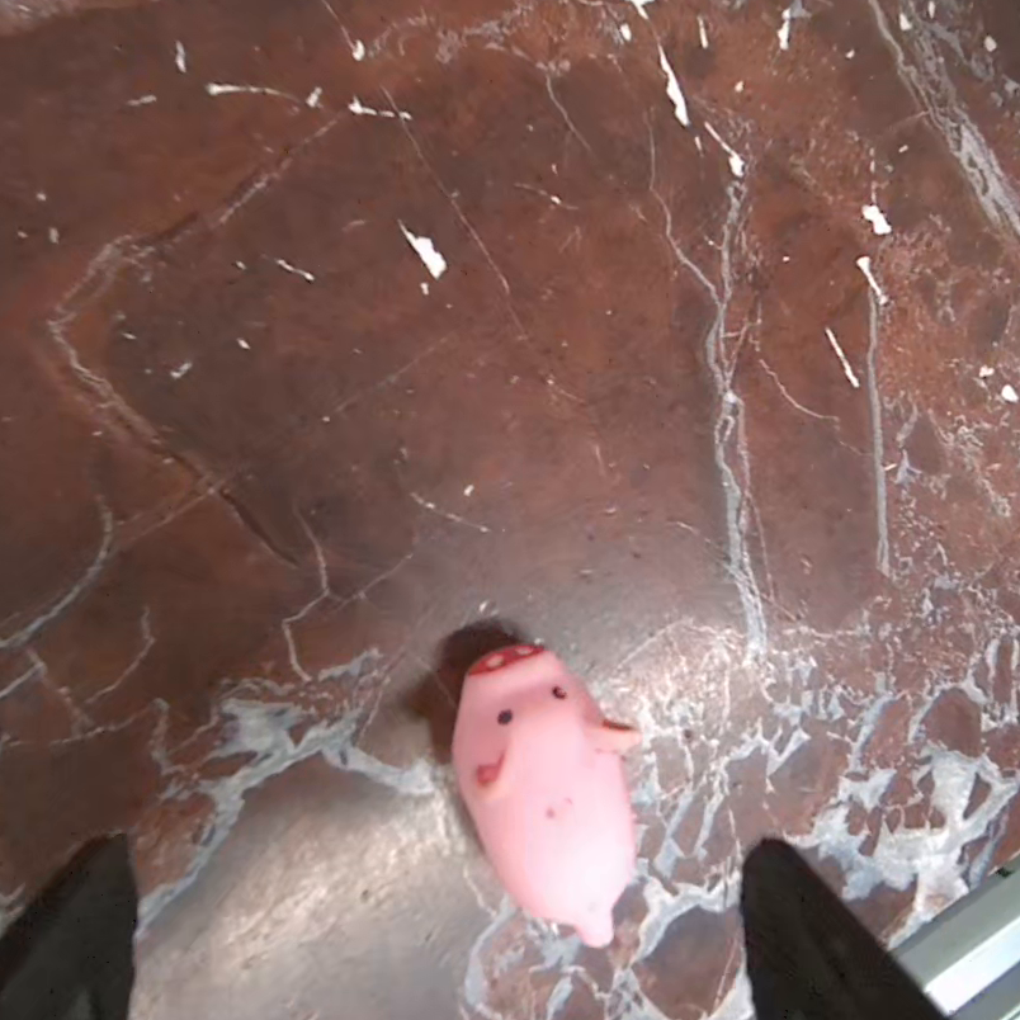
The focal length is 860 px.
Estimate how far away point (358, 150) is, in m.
0.187
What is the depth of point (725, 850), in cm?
19.2
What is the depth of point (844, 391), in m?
0.211
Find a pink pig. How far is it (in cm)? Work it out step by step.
Location: (541, 750)
Edges: (462, 794), (628, 797)
Apparent size = sqrt((628 - 462)^2 + (797 - 794)^2) = 166 px
Real size: about 3.1 cm
Depth = focal length * real size / apparent size = 860 * 3.1 / 166 = 16.1 cm
